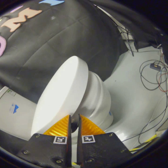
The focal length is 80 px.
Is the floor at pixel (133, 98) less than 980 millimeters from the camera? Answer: Yes.
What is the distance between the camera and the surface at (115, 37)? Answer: 621 millimeters.
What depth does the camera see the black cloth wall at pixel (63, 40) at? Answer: 518 millimeters.
